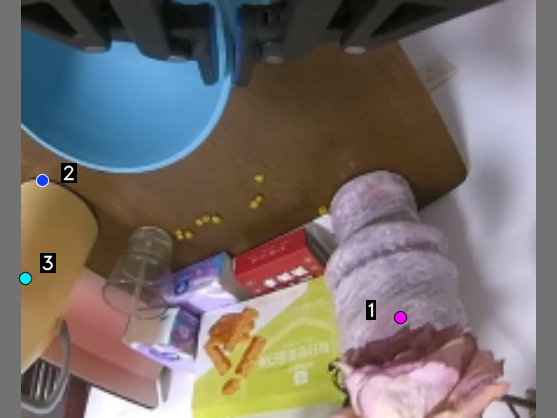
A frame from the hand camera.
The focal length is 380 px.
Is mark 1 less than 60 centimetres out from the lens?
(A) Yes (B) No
A
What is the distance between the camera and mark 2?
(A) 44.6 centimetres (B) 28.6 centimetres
A
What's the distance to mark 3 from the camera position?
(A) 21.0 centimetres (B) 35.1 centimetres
B
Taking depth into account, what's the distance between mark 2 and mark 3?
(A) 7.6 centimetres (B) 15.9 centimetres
B
